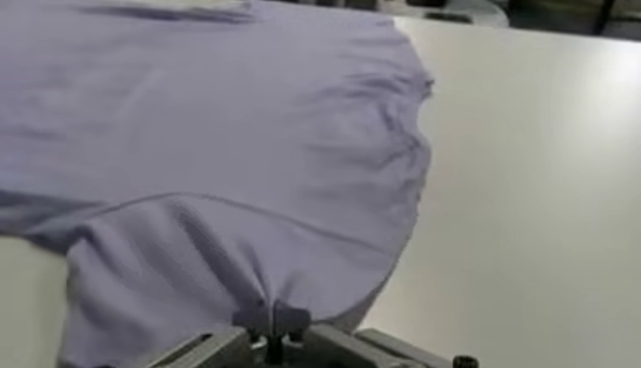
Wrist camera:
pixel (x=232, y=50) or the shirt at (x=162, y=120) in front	shirt at (x=162, y=120)
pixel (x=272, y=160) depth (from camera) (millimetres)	412
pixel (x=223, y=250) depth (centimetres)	31
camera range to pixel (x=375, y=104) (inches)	19
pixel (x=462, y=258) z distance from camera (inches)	14
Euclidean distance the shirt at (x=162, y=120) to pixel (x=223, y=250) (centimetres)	18
